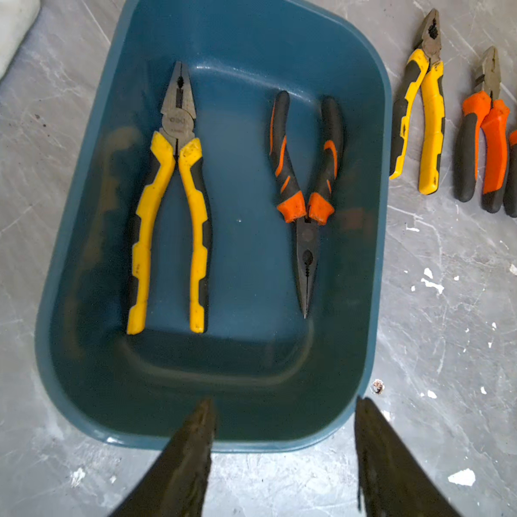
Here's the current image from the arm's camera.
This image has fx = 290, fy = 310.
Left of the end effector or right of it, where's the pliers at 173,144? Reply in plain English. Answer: That's left.
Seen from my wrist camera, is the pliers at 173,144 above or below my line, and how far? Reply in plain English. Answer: I'd say 0.06 meters up.
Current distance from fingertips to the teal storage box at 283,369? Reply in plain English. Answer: 0.12 meters from the fingertips.
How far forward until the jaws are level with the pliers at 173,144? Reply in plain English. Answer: About 0.14 meters.
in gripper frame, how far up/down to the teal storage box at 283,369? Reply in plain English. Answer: Move 0.08 meters down.
